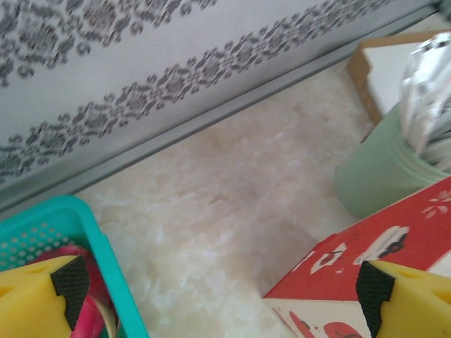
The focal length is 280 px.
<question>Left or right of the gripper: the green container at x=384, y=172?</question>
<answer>right</answer>
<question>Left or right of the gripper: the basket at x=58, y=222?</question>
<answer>left</answer>
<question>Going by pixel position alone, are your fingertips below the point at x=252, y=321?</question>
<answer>no</answer>
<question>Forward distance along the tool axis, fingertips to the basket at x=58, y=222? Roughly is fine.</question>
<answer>about 18 centimetres</answer>
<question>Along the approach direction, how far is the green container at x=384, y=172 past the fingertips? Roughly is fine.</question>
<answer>about 20 centimetres</answer>
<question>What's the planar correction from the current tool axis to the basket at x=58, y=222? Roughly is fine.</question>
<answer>left 18 centimetres / down 11 centimetres</answer>
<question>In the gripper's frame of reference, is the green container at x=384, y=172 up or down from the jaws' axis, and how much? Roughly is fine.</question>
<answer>down 6 centimetres</answer>
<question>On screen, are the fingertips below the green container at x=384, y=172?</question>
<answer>yes</answer>
